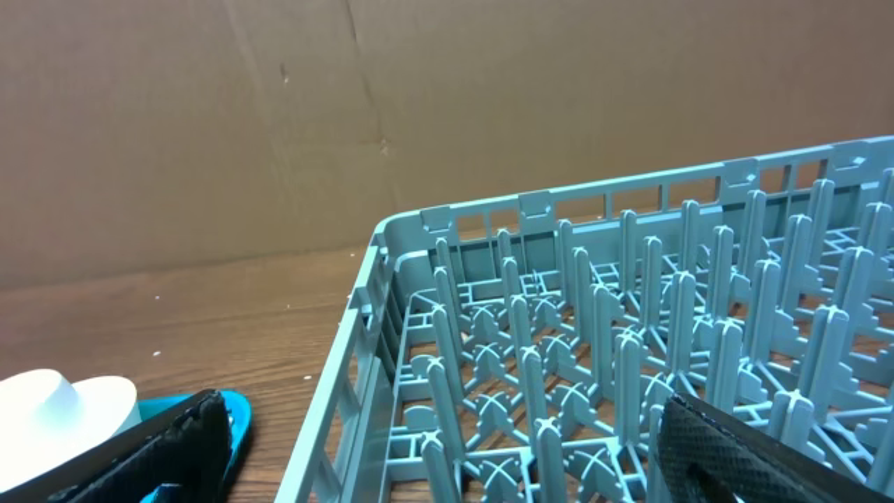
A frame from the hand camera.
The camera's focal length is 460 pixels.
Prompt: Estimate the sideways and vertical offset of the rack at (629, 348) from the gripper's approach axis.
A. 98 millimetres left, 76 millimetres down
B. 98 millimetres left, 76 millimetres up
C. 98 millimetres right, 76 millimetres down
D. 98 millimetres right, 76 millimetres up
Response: C. 98 millimetres right, 76 millimetres down

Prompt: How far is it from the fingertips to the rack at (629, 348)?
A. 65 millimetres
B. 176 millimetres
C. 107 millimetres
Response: B. 176 millimetres

